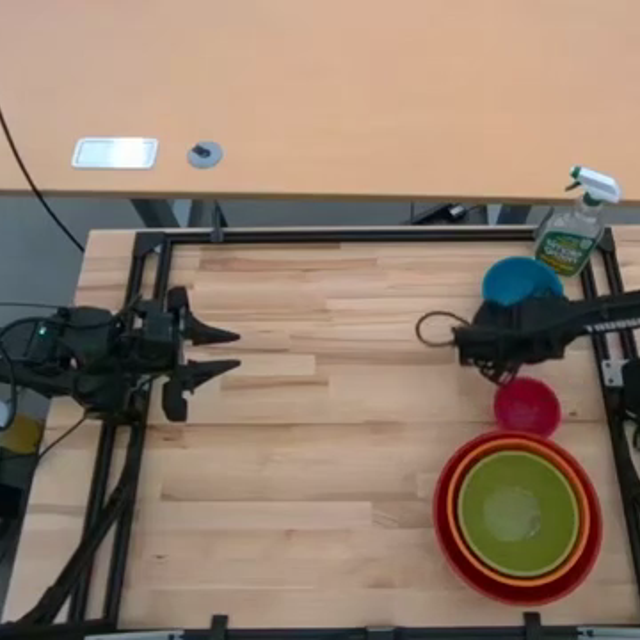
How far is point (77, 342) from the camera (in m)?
0.666
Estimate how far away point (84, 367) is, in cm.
73.8
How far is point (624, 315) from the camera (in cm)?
69.8
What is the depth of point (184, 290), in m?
0.799
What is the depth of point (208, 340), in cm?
81.8
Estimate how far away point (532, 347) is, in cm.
75.2
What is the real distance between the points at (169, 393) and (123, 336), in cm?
10.8
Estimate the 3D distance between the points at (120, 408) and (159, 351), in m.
0.250
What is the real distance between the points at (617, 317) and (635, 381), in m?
0.243
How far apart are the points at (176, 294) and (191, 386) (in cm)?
13.4
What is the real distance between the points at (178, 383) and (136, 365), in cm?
6.9
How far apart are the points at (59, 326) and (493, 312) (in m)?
0.613
